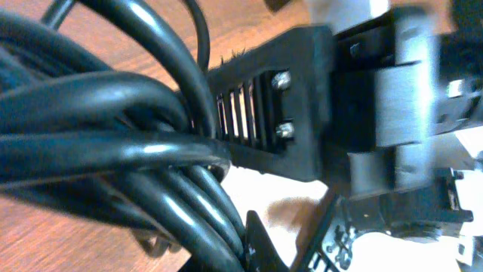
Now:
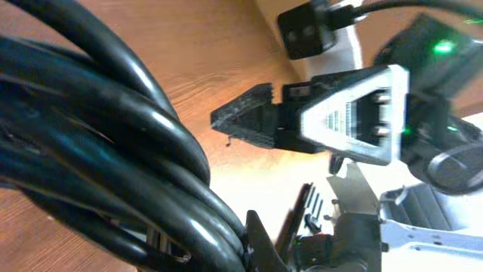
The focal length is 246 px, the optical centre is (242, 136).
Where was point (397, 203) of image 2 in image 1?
out of view
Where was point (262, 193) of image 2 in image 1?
hidden
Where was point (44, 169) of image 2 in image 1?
on the gripper
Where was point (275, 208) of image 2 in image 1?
hidden
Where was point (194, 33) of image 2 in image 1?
out of view
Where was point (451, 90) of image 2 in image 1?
out of view
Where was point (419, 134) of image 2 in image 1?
out of view
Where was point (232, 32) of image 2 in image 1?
out of view
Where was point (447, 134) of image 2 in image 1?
out of view
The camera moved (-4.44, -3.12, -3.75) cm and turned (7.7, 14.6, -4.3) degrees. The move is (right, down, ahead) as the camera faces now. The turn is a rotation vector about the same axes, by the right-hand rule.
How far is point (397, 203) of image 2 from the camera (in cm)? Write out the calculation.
Same point in image 1: out of view, so can't triangulate
Estimated depth ≈ 219.7 cm
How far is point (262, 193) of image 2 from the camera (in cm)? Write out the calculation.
Same point in image 1: hidden, so can't triangulate
Estimated depth ≈ 47.4 cm
